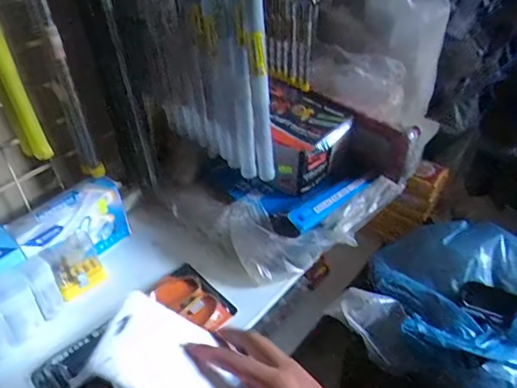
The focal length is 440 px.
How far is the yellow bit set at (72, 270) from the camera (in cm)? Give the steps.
Edge pixels: (61, 241), (88, 289)
Real span ≈ 7.3 cm
Span in the image = √((88 − 61)² + (289 − 241)²) = 55 px
Depth = focal length × real span / span in the image = 440 × 7.3 / 55 = 58.4 cm
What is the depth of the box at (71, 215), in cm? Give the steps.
Edge pixels: (15, 244), (119, 186)
Real span ≈ 16.1 cm
Span in the image = √((119 − 15)² + (244 − 186)²) = 119 px
Depth = focal length × real span / span in the image = 440 × 16.1 / 119 = 59.5 cm
